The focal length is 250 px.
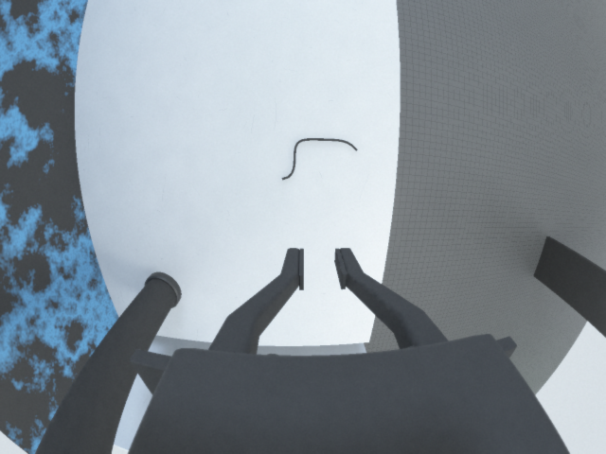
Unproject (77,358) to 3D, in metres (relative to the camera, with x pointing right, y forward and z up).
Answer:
(-0.503, 0.339, -0.294)

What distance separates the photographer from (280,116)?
390mm

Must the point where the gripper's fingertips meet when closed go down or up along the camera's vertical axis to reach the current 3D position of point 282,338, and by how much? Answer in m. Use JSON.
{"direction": "down", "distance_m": 0.247}

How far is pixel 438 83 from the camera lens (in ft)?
3.05

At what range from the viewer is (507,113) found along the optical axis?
0.96 metres

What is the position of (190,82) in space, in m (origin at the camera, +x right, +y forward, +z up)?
(-0.197, 0.359, 0.253)

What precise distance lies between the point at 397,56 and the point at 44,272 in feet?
2.55

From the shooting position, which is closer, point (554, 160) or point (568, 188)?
point (554, 160)

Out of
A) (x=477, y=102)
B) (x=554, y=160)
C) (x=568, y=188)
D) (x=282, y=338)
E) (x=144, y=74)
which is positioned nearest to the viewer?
(x=144, y=74)

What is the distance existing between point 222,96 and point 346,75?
0.21 metres

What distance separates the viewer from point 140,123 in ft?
1.23

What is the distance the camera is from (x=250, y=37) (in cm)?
33.6

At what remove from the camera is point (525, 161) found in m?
1.06

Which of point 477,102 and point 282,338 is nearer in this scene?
point 282,338

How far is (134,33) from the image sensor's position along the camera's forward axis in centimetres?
30.7

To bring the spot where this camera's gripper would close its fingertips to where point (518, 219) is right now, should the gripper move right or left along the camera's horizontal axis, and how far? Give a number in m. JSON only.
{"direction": "right", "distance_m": 1.369}

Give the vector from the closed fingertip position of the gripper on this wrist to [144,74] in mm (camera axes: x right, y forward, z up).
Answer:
(-307, 194, 303)

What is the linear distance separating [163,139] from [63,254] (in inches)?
13.11

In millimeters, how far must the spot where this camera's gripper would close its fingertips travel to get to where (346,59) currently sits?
372

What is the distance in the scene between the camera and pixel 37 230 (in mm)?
282

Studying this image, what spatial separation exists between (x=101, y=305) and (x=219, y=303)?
12.89 inches

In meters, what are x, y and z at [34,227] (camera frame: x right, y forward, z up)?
(-0.501, 0.274, -0.001)

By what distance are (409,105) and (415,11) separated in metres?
0.51

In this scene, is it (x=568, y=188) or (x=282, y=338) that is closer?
(x=282, y=338)

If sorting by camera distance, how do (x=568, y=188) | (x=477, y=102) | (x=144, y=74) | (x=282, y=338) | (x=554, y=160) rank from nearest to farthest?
(x=144, y=74), (x=282, y=338), (x=477, y=102), (x=554, y=160), (x=568, y=188)

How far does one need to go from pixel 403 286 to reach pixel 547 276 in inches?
49.74

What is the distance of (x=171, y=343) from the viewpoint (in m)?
0.61
